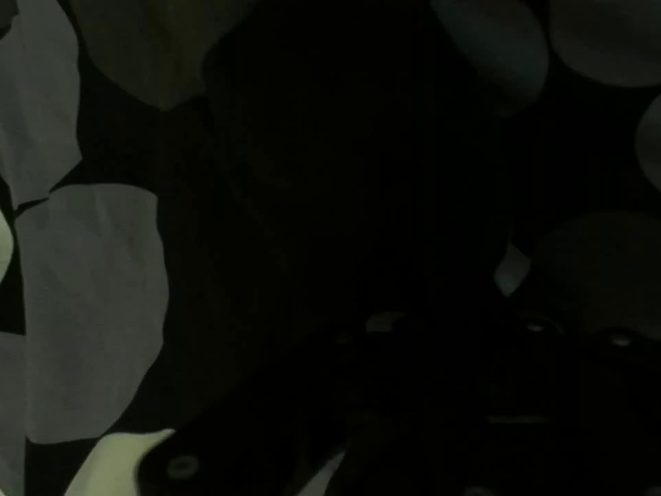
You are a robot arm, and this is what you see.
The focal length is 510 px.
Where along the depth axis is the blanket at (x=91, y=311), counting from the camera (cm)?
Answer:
About 22.9 cm
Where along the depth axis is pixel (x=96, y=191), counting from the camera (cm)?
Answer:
About 22.9 cm
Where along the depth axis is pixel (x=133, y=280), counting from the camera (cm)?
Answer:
About 22.0 cm
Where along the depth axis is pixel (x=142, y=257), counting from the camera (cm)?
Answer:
About 21.8 cm
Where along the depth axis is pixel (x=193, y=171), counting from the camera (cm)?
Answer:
About 20.6 cm
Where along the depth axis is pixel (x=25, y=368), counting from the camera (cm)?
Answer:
About 26.3 cm
